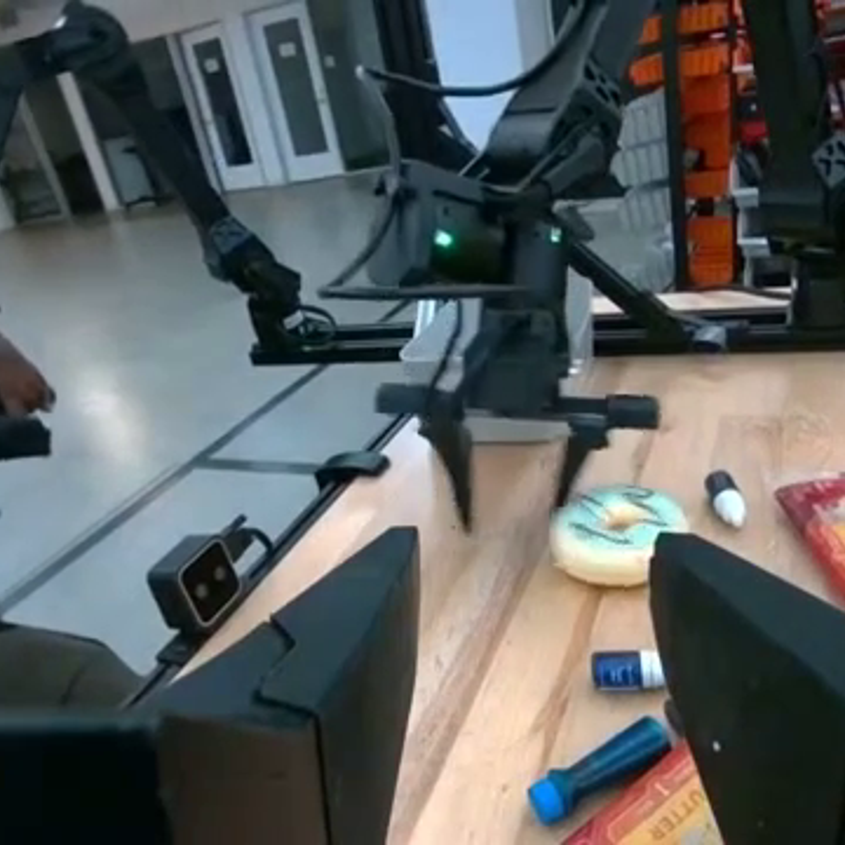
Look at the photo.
How far ahead of the fingertips is the donut, measured along the gripper's pointing direction, in cm? Reply in plain English. Around 31.5 centimeters forward.
Along the gripper's pointing direction, how far is the fingertip plane from the small bottle near (625, 670), in cm? Reply in plain English. Looks like 21.3 centimeters.
Am I to the right of the small bottle near (625, 670), meaning I should slide left? No.
How far left/right must the TCP travel to sit in line with the donut, in cm? Reply in plain English. Looks like 8.0 centimeters to the right.
